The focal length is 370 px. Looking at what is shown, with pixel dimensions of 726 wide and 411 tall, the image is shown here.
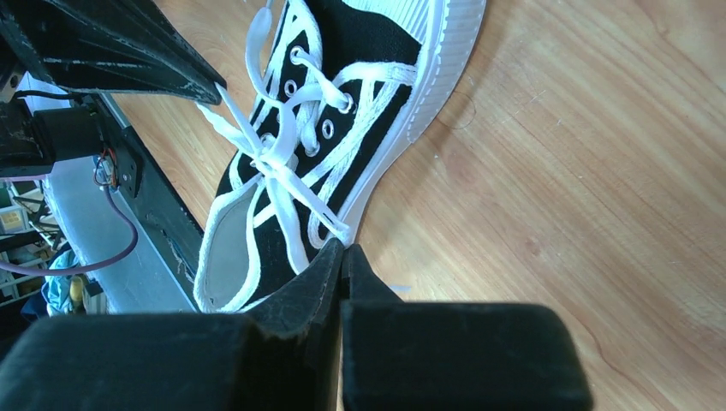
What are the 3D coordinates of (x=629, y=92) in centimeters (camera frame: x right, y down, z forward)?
(10.0, -4.1, 13.4)

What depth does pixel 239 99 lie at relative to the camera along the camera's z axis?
0.939 feet

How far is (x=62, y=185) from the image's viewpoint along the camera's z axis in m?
0.748

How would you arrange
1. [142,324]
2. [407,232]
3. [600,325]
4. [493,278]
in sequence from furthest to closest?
[407,232] > [493,278] > [600,325] > [142,324]

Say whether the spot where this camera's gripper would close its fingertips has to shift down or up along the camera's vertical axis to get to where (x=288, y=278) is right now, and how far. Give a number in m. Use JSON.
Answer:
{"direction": "down", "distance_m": 0.022}

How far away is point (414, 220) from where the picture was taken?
0.213m

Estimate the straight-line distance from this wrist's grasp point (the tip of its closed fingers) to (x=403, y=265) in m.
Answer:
0.088

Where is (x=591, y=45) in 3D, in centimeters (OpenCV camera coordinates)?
(8.7, -5.9, 13.7)

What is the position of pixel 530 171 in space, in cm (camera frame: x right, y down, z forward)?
(7.7, -1.4, 16.4)

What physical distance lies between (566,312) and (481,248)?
4.8 centimetres

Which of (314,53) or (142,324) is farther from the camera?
(314,53)

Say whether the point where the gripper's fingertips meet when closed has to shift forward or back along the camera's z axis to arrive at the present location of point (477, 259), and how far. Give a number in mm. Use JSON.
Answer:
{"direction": "forward", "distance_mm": 45}

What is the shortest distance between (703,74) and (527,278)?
0.341 ft

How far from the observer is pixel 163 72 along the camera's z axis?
0.191 metres

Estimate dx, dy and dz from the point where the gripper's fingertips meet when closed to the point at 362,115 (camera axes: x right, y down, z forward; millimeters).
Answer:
(7, -55, 4)

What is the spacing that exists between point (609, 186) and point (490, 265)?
0.068m

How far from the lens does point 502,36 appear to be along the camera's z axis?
0.155m

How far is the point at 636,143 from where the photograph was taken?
137mm

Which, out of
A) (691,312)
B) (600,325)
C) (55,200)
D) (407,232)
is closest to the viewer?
(691,312)

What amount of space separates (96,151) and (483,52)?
0.504 meters

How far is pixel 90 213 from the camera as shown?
0.668 metres

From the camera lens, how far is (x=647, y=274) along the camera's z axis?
14.7 cm

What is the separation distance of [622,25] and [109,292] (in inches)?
36.00

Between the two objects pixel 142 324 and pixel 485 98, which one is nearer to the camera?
pixel 142 324

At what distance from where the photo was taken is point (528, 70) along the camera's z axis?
0.500 feet

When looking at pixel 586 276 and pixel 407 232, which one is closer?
pixel 586 276

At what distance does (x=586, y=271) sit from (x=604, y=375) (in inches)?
2.06
